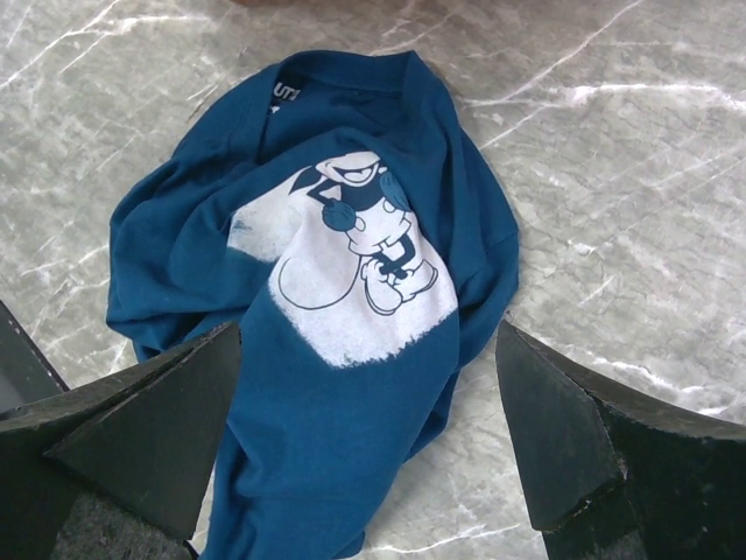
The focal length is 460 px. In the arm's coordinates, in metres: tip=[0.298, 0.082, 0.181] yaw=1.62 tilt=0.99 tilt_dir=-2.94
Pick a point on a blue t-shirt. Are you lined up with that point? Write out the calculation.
Blue t-shirt: pixel (328, 212)
Spot straight below the gripper: (419, 329)
Gap right in the image ≈ -0.049 m
Gap up in the image ≈ 0.064 m
Image right, in the arm's axes = (cos(yaw), sin(yaw)) = (cos(1.62), sin(1.62)) = (-0.049, 0.999)
Image up, in the arm's axes = (-sin(yaw), cos(yaw)) = (-0.999, -0.049)
Move = gap right · image right + gap up · image up = -0.049 · (-0.049, 0.999) + 0.064 · (-0.999, -0.049) = (-0.062, -0.052) m
New position = tip + move = (0.298, 0.082) + (-0.062, -0.052) = (0.236, 0.030) m
Length of the move = √((-0.062)² + (-0.052)²) = 0.081 m
Lined up (within 0.02 m)? 0.081 ≥ 0.02, so no
